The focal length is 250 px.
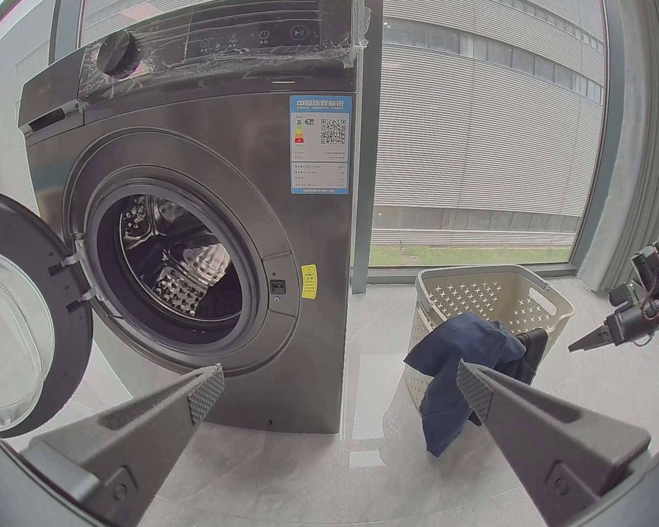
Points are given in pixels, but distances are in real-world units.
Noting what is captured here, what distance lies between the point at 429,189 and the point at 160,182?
1052 mm

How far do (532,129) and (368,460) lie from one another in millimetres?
1474

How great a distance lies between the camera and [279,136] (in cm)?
24.9

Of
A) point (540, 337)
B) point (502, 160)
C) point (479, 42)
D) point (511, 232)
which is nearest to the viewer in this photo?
point (540, 337)

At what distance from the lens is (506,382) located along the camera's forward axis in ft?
0.239

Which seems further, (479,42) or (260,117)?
(479,42)

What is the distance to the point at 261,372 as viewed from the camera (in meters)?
0.439

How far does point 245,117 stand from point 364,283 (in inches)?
36.84

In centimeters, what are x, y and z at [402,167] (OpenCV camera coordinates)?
(31.4, -41.5, 100.5)

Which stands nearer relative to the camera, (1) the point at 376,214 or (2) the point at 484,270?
(2) the point at 484,270

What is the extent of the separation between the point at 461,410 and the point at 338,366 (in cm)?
26.0

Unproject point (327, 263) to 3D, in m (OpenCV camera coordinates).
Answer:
(-0.003, 0.000, 0.325)

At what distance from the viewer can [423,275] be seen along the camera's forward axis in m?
0.608

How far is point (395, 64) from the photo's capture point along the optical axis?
2.596ft

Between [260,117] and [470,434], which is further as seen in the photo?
[470,434]

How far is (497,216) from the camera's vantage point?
111.7 cm

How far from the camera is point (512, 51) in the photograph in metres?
0.712

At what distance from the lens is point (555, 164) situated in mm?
965

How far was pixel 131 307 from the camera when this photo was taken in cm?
41.3

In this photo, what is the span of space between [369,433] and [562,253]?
162.3 centimetres

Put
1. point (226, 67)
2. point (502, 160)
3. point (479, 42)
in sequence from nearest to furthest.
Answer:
point (226, 67) → point (479, 42) → point (502, 160)

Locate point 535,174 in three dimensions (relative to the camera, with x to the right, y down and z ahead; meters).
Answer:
(1.060, -0.439, 0.999)

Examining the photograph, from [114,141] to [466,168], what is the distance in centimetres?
121.5
